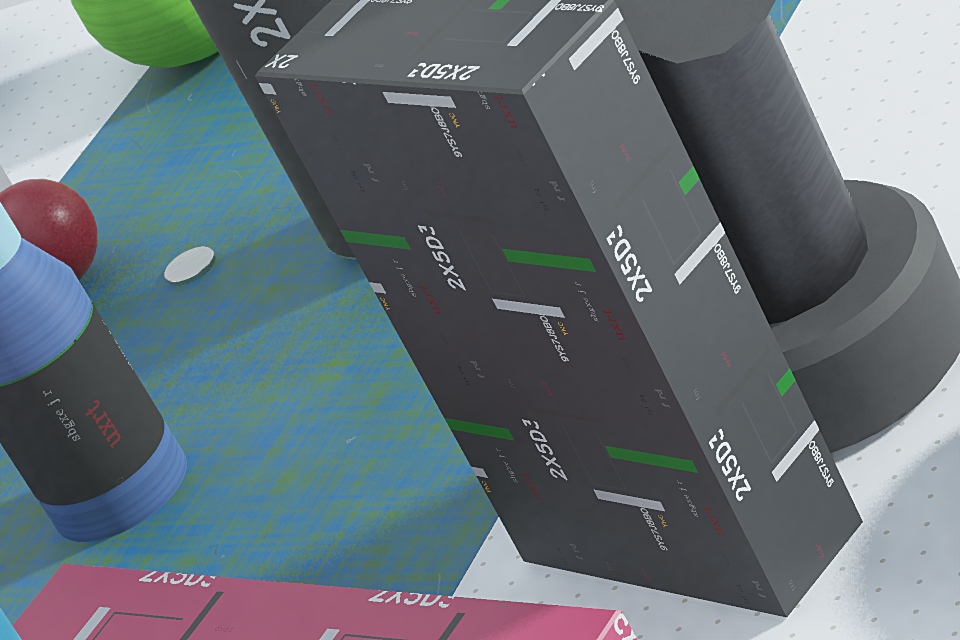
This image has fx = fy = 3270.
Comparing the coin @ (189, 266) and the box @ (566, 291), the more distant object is the coin.
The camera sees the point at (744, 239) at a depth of 839 millimeters.
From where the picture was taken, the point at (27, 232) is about 1091 millimeters away.
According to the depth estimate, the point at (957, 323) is 863 millimeters from the camera.
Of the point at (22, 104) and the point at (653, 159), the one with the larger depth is the point at (22, 104).
